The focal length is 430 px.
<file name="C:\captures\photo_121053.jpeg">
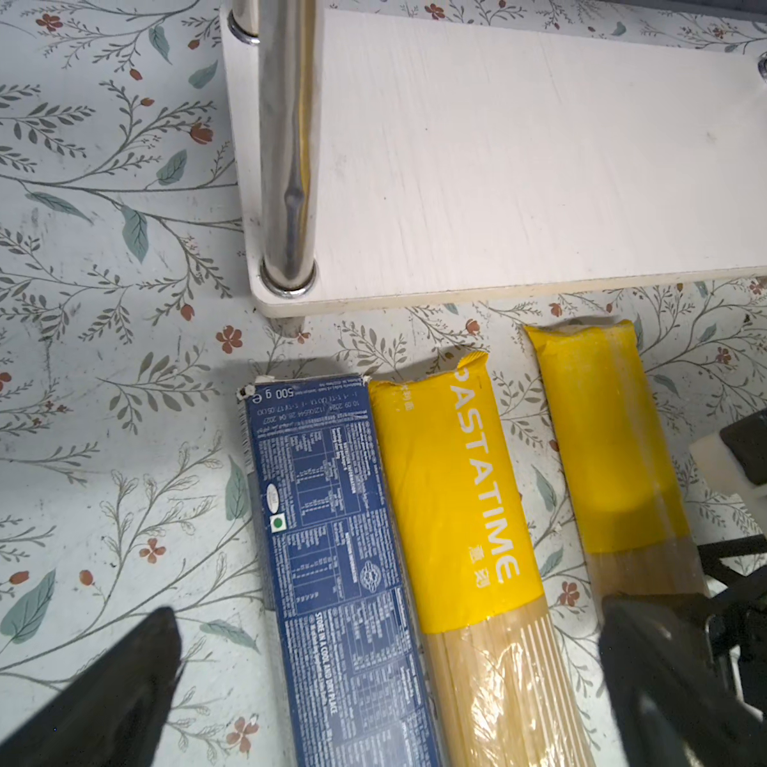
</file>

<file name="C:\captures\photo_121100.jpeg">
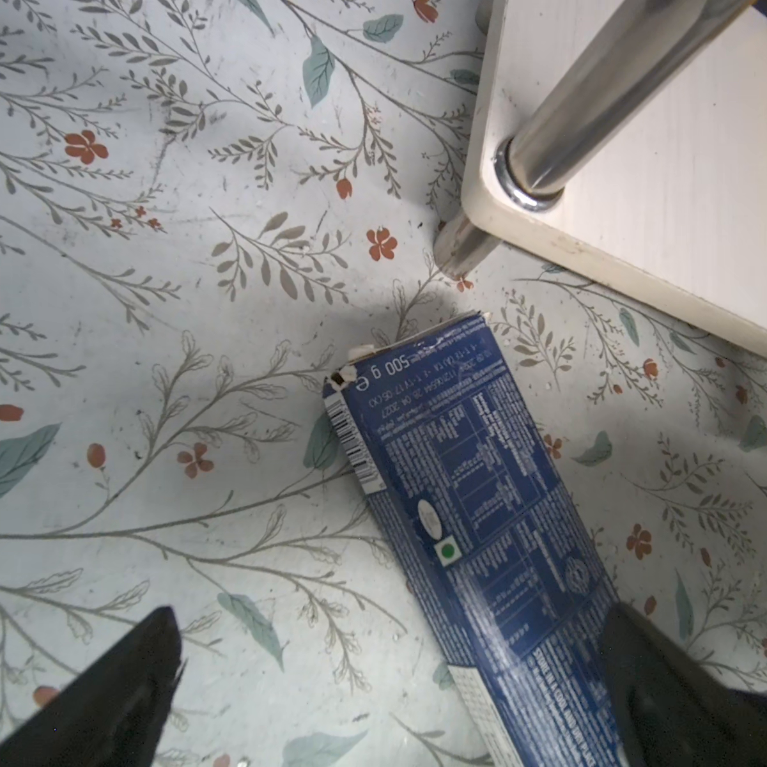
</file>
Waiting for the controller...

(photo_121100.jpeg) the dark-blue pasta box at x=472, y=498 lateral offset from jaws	Right 33 mm.
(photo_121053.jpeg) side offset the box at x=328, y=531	Left 31 mm.
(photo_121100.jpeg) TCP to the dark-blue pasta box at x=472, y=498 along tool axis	66 mm.
